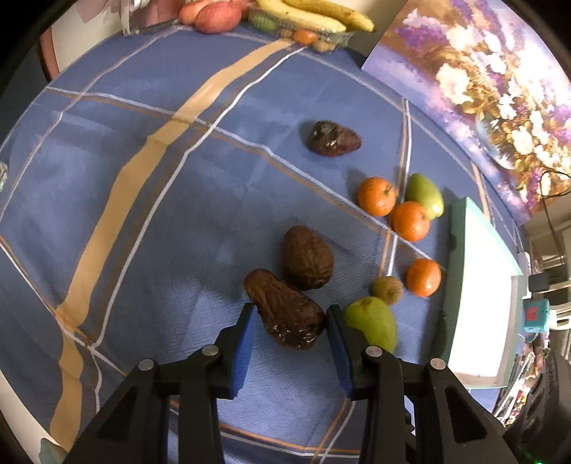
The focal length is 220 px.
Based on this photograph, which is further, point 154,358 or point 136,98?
point 136,98

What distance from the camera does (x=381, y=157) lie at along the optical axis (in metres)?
0.210

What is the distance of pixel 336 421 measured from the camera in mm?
136

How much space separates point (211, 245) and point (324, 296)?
89 mm

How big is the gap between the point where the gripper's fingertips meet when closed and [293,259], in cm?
3.0

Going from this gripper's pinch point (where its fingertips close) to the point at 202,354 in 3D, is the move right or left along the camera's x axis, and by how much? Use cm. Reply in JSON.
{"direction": "left", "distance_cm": 3.3}

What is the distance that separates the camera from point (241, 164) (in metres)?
0.163

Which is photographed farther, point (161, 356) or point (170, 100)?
point (170, 100)

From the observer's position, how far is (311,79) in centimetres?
21.4

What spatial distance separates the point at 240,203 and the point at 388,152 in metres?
0.181

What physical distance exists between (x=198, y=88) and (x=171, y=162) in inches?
4.01

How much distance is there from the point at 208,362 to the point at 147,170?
0.498ft

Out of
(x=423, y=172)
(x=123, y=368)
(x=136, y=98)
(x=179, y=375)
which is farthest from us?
(x=423, y=172)

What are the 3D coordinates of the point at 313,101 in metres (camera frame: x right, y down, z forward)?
(0.028, -0.168, 0.203)

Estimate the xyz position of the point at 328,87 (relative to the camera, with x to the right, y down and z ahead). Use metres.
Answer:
(0.051, -0.207, 0.218)

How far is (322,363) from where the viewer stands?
146 mm

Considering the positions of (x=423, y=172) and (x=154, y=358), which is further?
(x=423, y=172)

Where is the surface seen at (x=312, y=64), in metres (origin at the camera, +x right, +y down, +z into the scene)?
(0.034, -0.265, 0.227)

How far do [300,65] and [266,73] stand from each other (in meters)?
0.062

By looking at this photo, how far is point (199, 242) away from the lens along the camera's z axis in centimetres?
14.2

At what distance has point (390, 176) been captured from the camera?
0.208 metres

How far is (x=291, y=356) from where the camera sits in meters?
0.141

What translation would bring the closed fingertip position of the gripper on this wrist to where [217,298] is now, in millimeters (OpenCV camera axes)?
(-47, -3, 7)

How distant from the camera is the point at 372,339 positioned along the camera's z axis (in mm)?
128

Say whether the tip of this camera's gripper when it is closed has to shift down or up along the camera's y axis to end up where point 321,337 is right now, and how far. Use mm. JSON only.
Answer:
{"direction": "down", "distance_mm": 29}

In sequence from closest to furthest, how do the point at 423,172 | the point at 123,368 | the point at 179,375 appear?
the point at 179,375, the point at 123,368, the point at 423,172

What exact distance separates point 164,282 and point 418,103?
0.453 m
